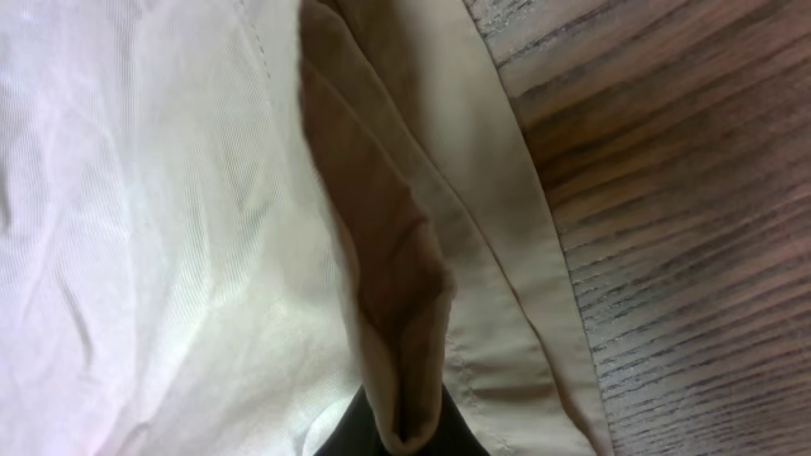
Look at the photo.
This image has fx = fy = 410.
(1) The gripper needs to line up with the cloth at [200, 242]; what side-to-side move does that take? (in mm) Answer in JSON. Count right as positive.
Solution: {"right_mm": -80}
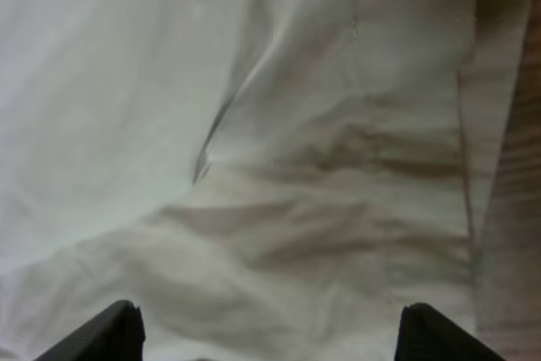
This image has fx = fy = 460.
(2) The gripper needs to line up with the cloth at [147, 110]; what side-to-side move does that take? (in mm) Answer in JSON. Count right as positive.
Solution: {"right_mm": -41}
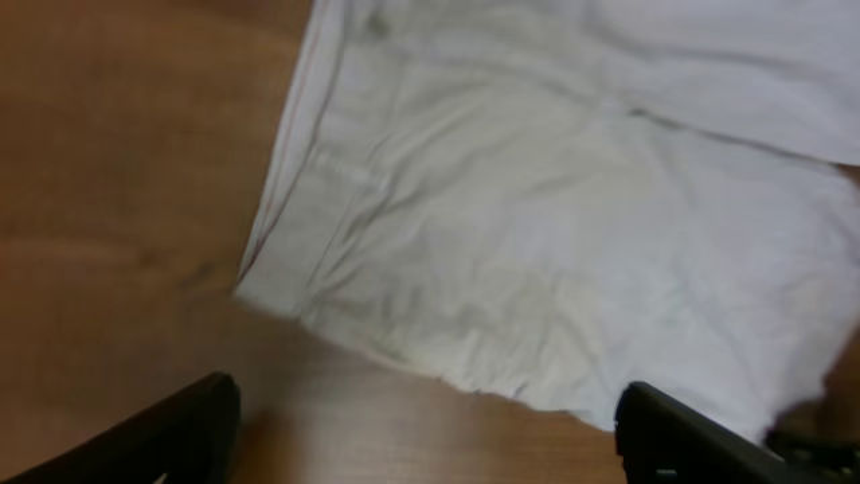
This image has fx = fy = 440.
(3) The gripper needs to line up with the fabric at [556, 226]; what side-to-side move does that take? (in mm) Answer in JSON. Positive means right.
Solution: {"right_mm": 96}
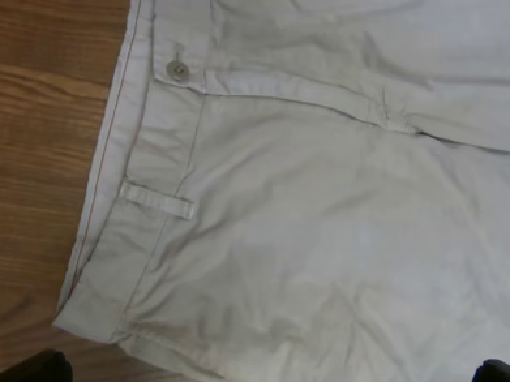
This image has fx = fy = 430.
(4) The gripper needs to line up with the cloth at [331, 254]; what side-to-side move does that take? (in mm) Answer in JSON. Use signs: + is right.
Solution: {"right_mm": 47}
